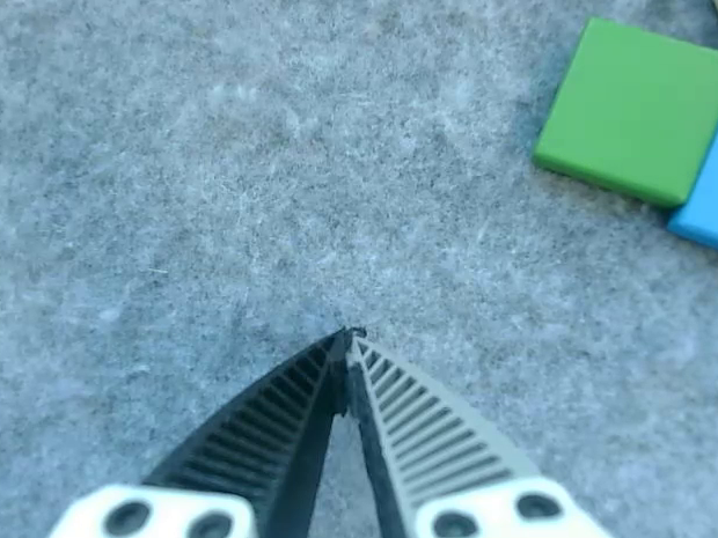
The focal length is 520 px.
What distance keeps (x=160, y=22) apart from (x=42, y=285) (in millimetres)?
81

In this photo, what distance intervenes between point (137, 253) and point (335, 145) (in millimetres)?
62

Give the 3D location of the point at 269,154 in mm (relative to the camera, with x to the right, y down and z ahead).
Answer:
(-24, -31, 141)

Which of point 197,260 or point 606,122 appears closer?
point 606,122

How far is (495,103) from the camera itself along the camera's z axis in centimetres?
13.3

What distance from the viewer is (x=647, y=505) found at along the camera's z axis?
0.120m

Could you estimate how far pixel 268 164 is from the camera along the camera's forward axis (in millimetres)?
141

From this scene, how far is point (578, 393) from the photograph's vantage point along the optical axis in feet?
0.408

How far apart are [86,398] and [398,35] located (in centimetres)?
12.8

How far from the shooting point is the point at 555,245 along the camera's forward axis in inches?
5.05

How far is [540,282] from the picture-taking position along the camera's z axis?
0.420 ft

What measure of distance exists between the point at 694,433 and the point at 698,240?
0.044 m

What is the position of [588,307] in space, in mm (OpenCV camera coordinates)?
(55, 9, 126)

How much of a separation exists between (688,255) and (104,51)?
0.537 ft

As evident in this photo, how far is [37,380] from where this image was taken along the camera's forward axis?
14.5 centimetres

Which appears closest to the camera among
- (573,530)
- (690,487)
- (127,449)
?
(573,530)

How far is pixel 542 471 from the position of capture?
0.124 m

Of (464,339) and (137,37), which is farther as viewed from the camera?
(137,37)

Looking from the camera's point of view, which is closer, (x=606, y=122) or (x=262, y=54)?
(x=606, y=122)

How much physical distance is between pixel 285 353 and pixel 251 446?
0.045 m

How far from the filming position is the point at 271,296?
13.7cm

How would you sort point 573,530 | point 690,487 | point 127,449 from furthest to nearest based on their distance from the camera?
point 127,449, point 690,487, point 573,530

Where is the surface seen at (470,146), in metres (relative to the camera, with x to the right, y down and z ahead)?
(0.028, -0.031, 0.133)
